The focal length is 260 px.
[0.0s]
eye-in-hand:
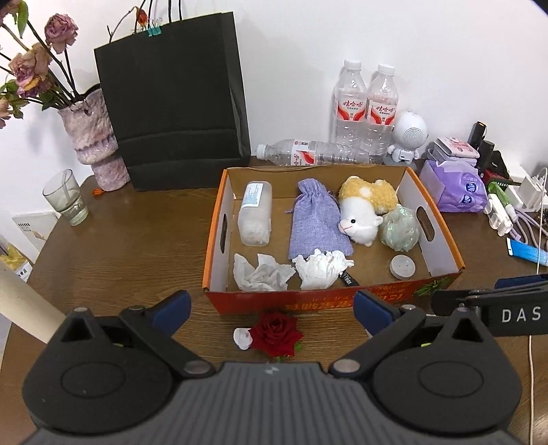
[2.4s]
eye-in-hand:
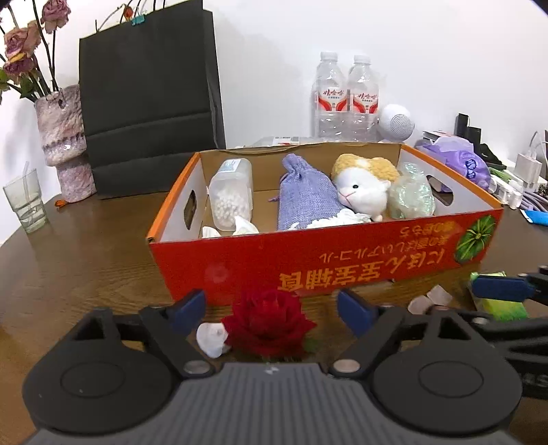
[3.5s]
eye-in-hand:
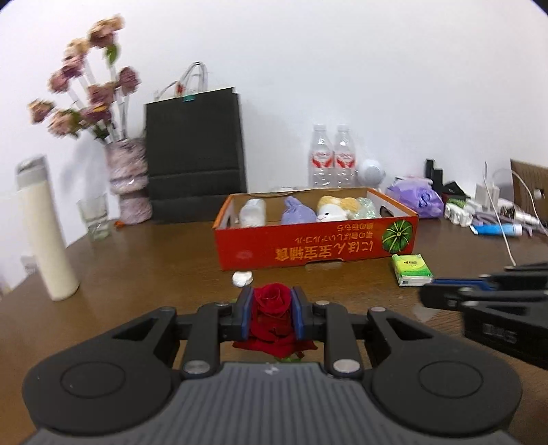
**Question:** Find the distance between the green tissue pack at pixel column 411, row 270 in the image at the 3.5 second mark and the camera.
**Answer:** I'd say 31.2 centimetres.

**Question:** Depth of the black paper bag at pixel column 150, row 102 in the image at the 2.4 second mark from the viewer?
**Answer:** It's about 34.0 centimetres away.

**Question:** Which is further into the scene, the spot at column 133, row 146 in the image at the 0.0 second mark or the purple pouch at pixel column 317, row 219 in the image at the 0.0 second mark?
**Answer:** Farther: the spot at column 133, row 146 in the image at the 0.0 second mark

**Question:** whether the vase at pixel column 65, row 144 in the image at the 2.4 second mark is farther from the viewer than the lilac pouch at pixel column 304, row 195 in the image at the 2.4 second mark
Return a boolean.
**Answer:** true

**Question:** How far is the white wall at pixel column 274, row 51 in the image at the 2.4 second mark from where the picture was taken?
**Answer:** Close to 40.6 centimetres.

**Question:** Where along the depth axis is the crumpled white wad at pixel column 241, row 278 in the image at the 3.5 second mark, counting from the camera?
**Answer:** Maybe 34.8 centimetres.

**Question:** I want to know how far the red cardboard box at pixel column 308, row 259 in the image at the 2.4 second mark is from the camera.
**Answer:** I'd say 17.7 centimetres.

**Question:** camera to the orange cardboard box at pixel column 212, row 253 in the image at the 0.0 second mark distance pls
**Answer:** Estimated at 30.6 centimetres.

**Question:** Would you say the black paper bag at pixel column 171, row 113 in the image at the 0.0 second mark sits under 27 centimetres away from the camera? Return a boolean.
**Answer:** false

